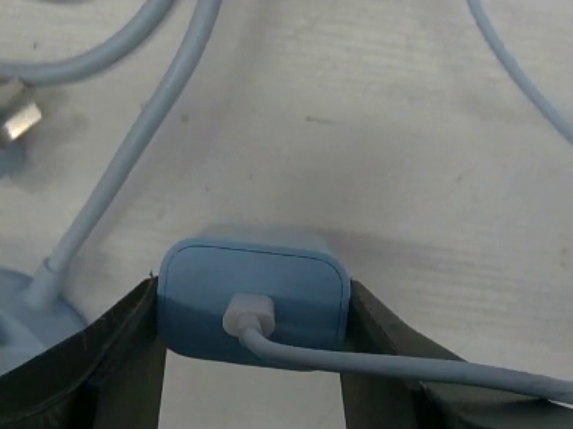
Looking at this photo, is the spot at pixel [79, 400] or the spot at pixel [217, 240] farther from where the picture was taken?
The spot at pixel [217, 240]
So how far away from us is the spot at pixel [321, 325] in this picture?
126mm
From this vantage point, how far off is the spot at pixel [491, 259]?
206mm
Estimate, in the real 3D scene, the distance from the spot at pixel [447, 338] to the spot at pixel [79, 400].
164mm
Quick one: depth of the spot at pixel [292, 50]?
197mm
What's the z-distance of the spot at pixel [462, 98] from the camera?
196mm
